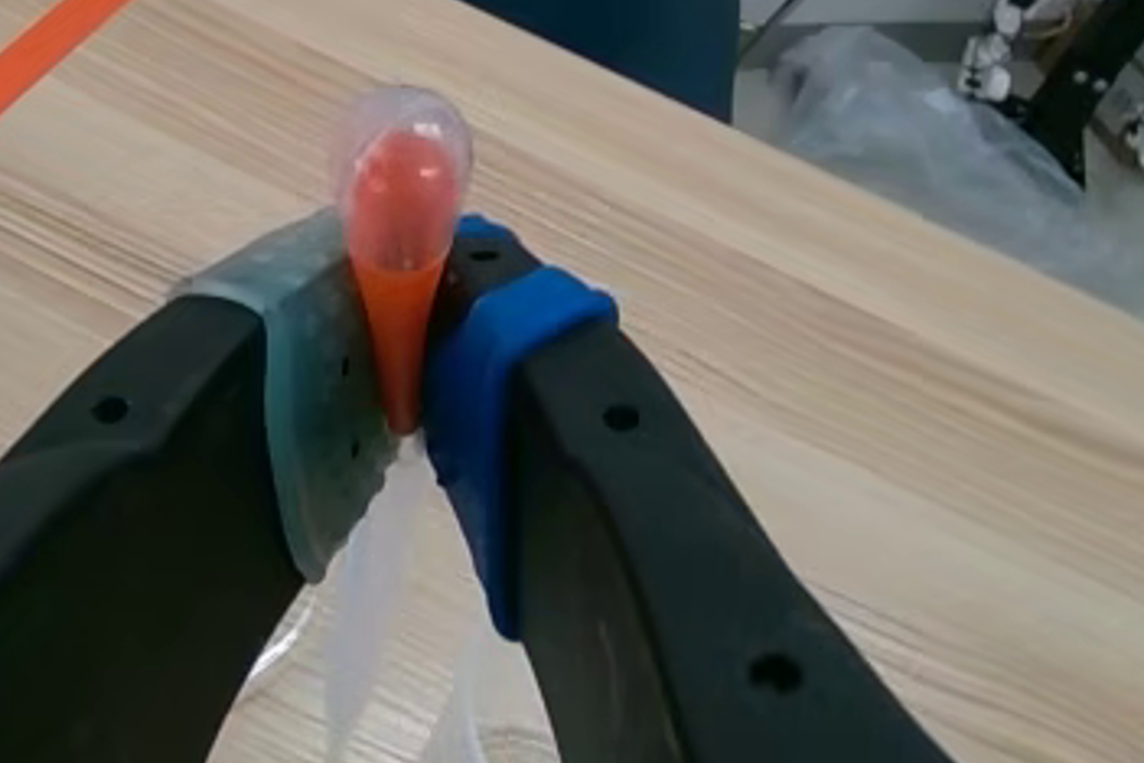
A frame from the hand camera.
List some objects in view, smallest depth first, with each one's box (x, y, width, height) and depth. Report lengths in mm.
clear petri dish: [238, 587, 81, 114]; 366 mm
clear plastic bag: [776, 26, 355, 274]; 1705 mm

